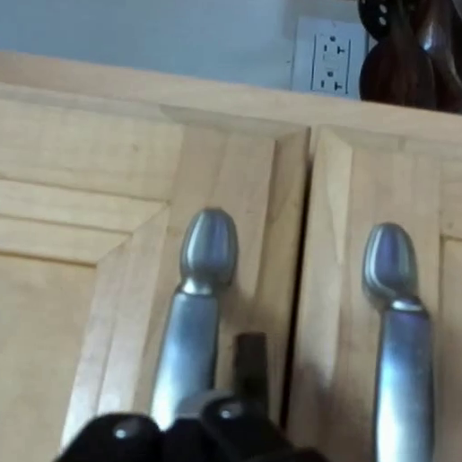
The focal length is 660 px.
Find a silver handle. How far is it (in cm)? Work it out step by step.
Pixel: (402, 404)
Edges: (376, 371), (432, 367)
Size in pixels = sqrt((432 - 376)^2 + (371 - 367)^2) = 56 px
True size ≈ 1.3 cm
Depth = focal length * true size / size in pixels = 660 * 1.3 / 56 = 15.3 cm
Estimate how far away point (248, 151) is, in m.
0.199
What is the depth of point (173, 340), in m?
0.155
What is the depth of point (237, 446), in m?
0.110
